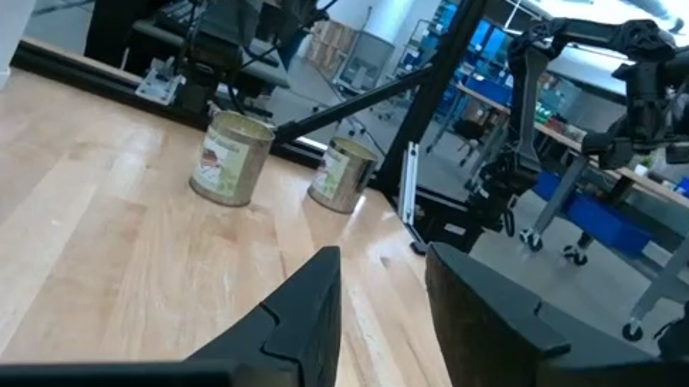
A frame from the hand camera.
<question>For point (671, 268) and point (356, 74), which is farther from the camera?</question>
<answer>point (356, 74)</answer>
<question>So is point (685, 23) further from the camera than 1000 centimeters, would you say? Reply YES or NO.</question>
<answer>NO</answer>
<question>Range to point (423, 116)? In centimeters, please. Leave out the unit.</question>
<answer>79.6</answer>
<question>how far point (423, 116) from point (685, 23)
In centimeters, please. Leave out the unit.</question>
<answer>514.3</answer>
